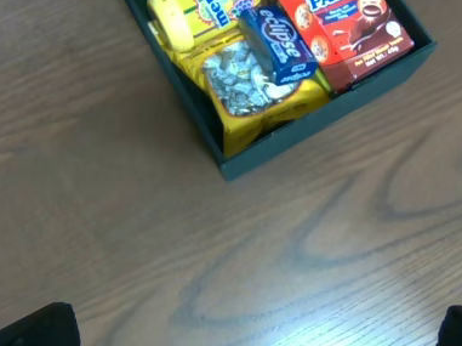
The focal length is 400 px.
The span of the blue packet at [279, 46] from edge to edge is 0.040m.
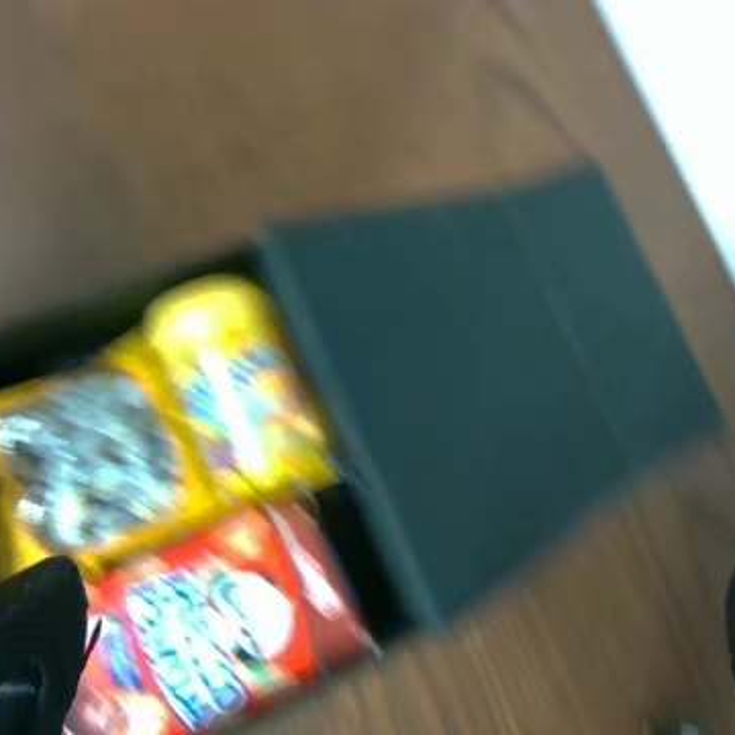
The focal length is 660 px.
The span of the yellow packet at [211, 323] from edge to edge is 0.055m.
